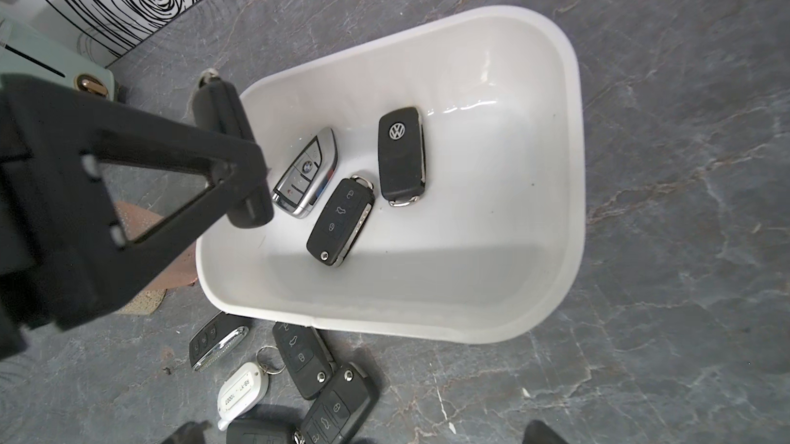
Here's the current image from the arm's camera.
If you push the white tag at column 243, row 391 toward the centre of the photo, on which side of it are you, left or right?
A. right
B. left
B
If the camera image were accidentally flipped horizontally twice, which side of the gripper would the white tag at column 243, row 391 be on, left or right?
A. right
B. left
B
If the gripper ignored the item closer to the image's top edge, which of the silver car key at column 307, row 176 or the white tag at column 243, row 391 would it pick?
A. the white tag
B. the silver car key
A
